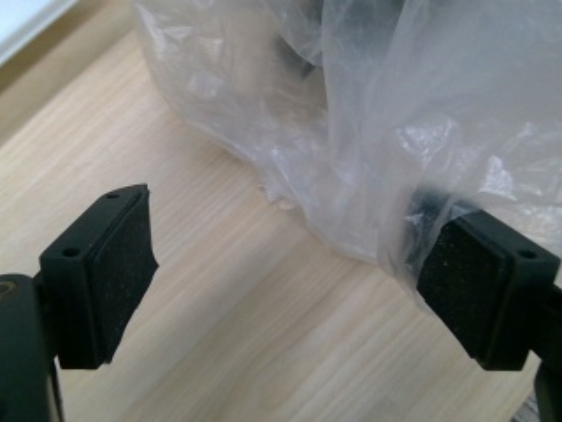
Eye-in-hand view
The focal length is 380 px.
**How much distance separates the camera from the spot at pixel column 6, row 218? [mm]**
It's about 144 millimeters away.

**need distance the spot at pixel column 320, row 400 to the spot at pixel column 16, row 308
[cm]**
About 12.0 centimeters, straight-line.

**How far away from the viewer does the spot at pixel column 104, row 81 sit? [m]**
That's 0.161 meters.

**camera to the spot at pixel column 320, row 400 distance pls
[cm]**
About 14.8 centimeters from the camera.

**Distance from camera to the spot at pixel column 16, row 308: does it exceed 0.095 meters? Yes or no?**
no

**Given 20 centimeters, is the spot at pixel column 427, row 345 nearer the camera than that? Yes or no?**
yes

